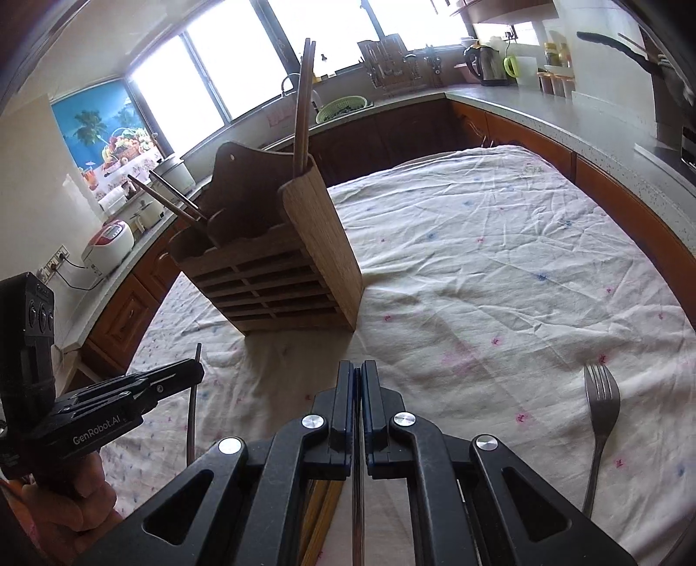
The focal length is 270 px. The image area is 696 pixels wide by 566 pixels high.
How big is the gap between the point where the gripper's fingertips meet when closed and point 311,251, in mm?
93

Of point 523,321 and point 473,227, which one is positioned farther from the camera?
point 473,227

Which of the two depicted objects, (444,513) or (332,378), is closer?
(444,513)

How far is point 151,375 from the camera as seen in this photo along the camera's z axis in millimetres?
134

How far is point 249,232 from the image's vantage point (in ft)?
0.669

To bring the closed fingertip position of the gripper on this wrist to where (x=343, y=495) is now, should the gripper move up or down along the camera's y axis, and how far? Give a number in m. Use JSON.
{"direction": "down", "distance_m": 0.093}

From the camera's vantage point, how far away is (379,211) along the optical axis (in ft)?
1.214

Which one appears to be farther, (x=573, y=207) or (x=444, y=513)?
(x=573, y=207)

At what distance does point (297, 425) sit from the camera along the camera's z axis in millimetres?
70

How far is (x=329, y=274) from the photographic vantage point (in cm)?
20.5

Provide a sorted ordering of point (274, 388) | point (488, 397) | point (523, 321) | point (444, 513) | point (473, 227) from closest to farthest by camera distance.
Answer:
point (444, 513)
point (488, 397)
point (523, 321)
point (274, 388)
point (473, 227)

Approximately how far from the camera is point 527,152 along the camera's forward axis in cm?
37.1

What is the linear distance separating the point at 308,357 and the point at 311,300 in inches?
2.12

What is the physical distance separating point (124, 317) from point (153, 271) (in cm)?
27.5

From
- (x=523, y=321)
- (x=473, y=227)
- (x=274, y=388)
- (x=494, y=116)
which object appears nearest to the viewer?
(x=523, y=321)

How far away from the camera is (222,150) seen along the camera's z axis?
7.57 inches

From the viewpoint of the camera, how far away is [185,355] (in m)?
0.309

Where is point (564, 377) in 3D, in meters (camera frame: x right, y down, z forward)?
(0.147, 0.055, 0.138)

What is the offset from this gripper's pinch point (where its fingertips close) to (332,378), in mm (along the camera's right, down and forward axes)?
(-18, 29, 84)

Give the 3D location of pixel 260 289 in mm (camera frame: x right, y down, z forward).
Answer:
(-81, -8, 224)

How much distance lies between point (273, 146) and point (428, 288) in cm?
128.3

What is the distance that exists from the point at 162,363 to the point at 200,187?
145.0 cm

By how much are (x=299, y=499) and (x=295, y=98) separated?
1.944 m

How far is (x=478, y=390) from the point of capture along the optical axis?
162 mm

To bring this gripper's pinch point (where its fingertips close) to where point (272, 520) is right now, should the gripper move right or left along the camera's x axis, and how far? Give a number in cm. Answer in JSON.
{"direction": "left", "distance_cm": 1.7}

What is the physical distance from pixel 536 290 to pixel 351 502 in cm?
21.8

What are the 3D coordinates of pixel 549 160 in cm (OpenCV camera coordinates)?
(41.2, -29.2, 39.5)
